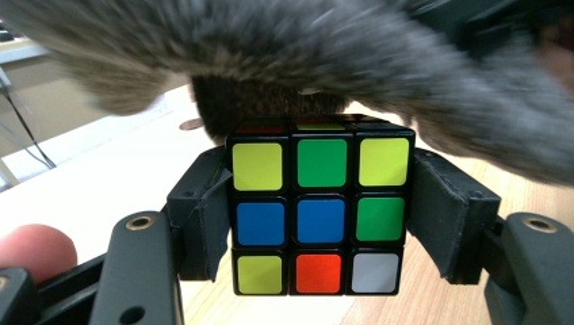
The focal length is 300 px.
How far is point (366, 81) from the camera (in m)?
0.082
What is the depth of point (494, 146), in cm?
8.5
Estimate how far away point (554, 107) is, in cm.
8.3
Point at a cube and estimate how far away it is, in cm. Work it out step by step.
Location: (320, 218)
Endpoints: (229, 204), (408, 204)
Size in pixels = 408 − 229 = 179 px
Actual size ≈ 5.7 cm
Depth = focal length × actual size / size in pixels = 300 × 5.7 / 179 = 9.6 cm
